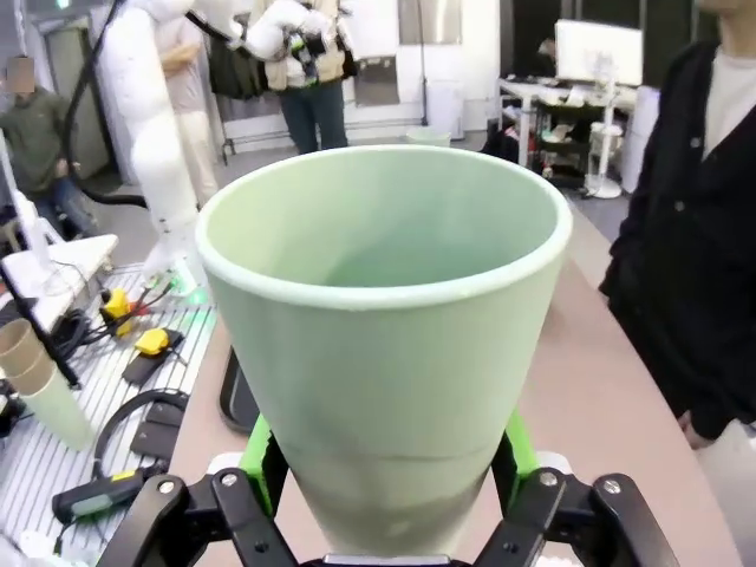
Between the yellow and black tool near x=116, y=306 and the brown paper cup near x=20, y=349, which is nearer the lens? the brown paper cup
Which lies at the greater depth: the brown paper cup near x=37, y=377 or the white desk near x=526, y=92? the white desk
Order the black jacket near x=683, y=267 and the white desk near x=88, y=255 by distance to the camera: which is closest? the black jacket
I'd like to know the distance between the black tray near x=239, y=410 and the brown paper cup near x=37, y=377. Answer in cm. 35.4 centimetres
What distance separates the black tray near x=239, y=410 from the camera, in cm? 48.7 centimetres
